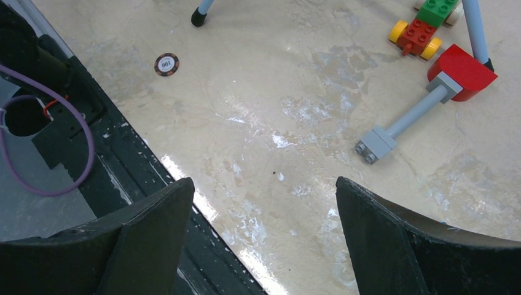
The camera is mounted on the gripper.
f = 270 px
**Question:** After rotating the photo 90 degrees clockwise, is the small round token at <167, 61> lower or higher than the red block at <456, 62>?
**Answer:** Higher

**Question:** To make the centring error on the red block at <456, 62> worse, should the camera be rotated left or right?
**Answer:** Left

**Question:** If I push the small round token at <167, 61> from its left side, will it move away from the centre or toward the centre of the photo?
**Answer:** Toward the centre

